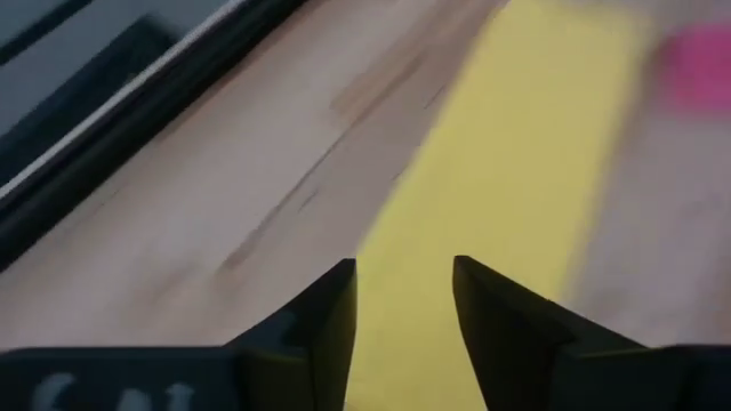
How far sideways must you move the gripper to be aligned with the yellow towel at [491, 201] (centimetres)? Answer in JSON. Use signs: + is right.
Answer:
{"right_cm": 6.4}
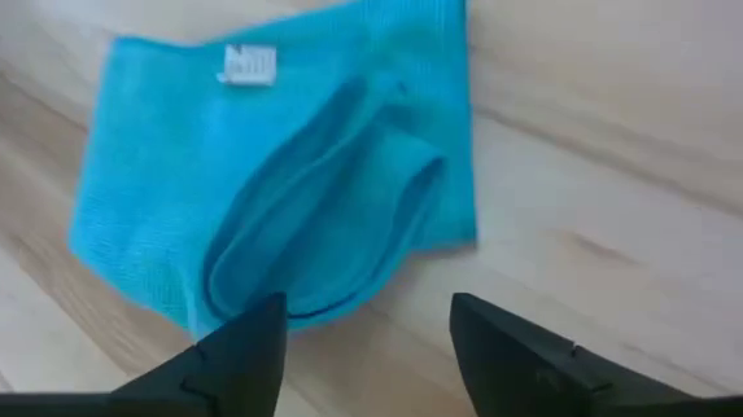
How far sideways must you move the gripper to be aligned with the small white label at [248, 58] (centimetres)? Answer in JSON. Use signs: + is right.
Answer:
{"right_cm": -4.2}
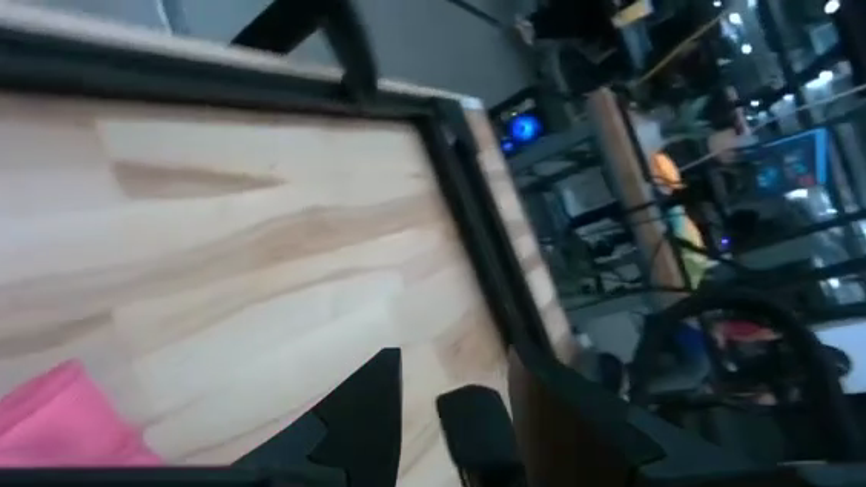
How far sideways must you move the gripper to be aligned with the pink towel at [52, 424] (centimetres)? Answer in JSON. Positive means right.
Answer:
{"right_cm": -13.8}
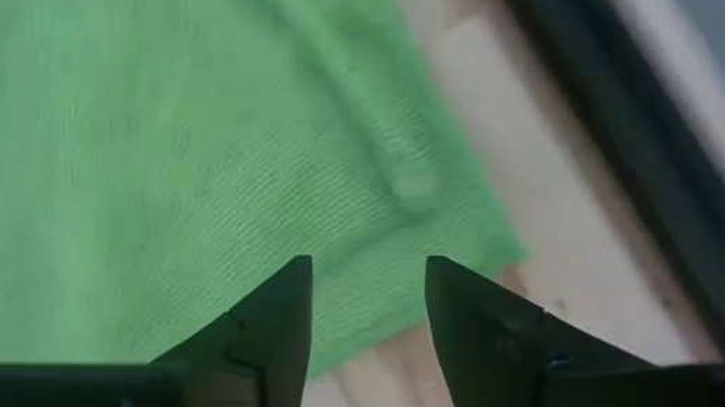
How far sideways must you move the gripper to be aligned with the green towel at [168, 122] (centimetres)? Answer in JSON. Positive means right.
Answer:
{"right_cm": -6.5}
